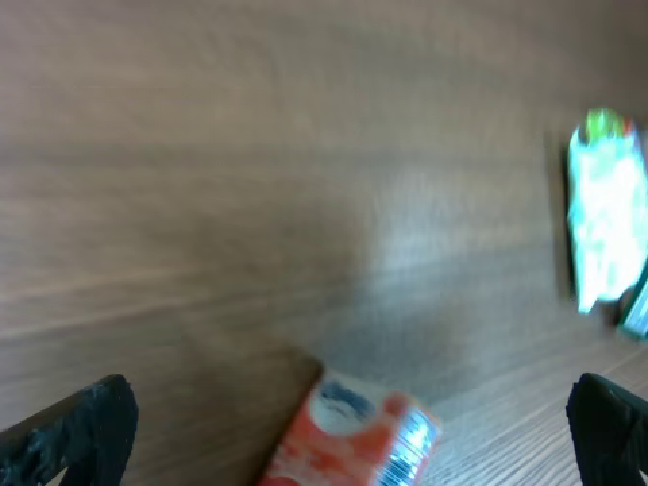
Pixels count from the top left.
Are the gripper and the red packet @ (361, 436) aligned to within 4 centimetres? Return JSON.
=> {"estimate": false}
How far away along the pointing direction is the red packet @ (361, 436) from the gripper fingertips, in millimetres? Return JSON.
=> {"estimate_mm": 44}
